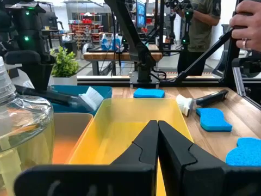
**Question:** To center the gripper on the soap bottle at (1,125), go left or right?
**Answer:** Left.

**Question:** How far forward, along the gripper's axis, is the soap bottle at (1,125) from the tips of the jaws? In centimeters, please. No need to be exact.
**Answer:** 8 cm.

